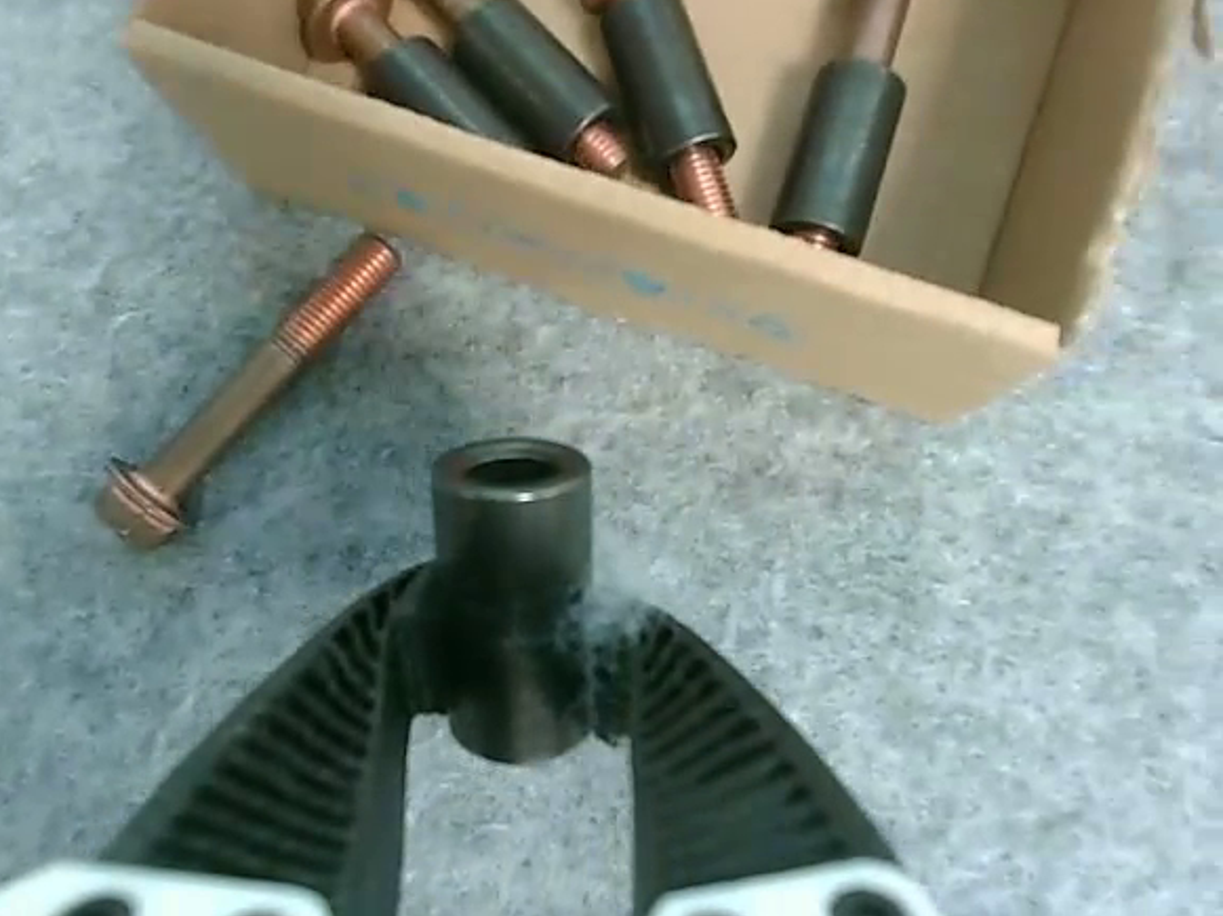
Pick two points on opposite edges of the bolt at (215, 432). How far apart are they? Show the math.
Physical size: about 7.3 cm
Edge pixels: (112, 527), (397, 268)
Size in the image = sqrt((397 - 112)^2 + (527 - 268)^2) = 385 px
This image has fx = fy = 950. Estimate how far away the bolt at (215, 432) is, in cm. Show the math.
Depth = focal length * physical size / size in the image = 950 * 7.3 / 385 = 18.0 cm
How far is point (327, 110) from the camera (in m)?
0.144
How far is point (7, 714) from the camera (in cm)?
18.1
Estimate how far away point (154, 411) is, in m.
0.191
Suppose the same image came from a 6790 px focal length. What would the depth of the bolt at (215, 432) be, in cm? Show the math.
Depth = focal length * physical size / size in the image = 6790 * 7.3 / 385 = 128.7 cm
